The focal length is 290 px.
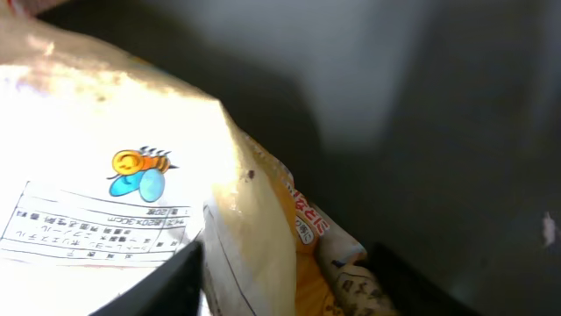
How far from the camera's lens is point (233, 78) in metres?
0.11

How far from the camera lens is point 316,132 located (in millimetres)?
115

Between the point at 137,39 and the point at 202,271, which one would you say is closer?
the point at 202,271

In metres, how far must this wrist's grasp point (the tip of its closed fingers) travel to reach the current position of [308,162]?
0.04

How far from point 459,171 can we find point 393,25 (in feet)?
0.21

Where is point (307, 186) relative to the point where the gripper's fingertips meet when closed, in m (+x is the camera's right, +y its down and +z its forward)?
(0.011, -0.022, 0.022)

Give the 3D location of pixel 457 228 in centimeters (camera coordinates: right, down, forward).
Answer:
(7.3, 2.9, 11.9)

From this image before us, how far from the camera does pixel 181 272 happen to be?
0.08 metres

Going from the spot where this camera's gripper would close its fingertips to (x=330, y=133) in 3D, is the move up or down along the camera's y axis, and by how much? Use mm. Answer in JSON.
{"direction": "up", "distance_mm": 44}

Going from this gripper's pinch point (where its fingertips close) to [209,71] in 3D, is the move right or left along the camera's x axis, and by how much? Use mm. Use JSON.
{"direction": "left", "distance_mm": 28}

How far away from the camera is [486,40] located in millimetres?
110

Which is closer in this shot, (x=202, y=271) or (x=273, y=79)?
(x=202, y=271)

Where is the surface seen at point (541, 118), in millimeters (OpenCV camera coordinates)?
(104, -16, 113)

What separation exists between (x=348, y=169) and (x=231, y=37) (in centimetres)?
7.0

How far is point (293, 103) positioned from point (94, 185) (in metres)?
0.08

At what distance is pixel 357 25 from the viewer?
0.11 meters

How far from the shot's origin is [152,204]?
9.9 centimetres

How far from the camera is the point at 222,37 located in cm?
11.0

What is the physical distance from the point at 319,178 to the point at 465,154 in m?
0.06

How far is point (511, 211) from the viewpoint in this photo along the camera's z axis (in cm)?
11.8

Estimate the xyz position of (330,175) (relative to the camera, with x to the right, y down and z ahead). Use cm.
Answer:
(2.0, 0.7, 11.7)

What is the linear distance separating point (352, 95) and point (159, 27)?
0.08 metres

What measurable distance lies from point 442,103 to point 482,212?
49mm

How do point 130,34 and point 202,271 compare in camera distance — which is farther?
point 130,34

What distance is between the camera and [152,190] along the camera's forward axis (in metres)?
0.10
